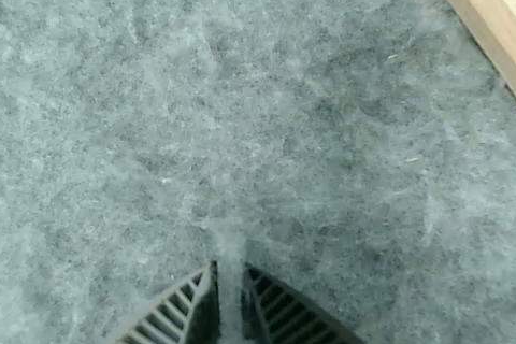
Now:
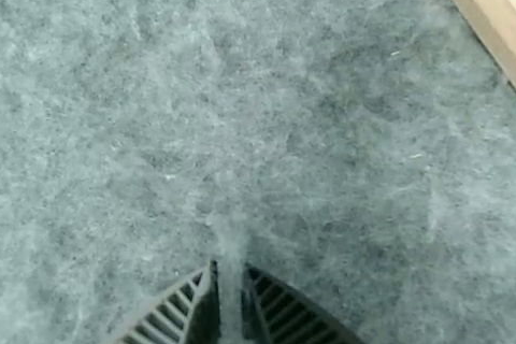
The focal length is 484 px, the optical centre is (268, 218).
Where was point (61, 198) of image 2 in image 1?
[57, 201]
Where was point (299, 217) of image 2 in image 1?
[295, 221]
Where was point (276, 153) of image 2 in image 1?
[272, 156]
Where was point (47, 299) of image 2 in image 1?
[43, 302]
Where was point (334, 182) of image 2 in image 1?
[331, 185]
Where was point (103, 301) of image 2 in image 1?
[99, 304]
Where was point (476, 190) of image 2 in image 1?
[473, 194]
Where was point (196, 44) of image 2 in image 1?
[192, 47]
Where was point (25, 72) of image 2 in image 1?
[21, 75]
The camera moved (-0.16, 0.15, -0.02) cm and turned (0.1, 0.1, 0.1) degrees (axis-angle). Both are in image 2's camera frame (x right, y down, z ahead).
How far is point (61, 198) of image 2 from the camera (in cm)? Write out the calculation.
Same point in image 1: (57, 201)
Lens distortion: small
Corrected for the turn = (57, 201) rotated by (-0.1, -0.1, -0.1) degrees = (56, 202)
Shift in x = 56 − 61 = -5 px, too small to triangulate
Estimated depth ≈ 16.0 cm
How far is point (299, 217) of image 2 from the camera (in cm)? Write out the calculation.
Same point in image 1: (295, 221)
Lens distortion: small
Corrected for the turn = (295, 221) rotated by (-0.1, -0.1, -0.1) degrees = (294, 222)
Shift in x = 294 − 299 = -5 px, too small to triangulate
Estimated depth ≈ 15.7 cm
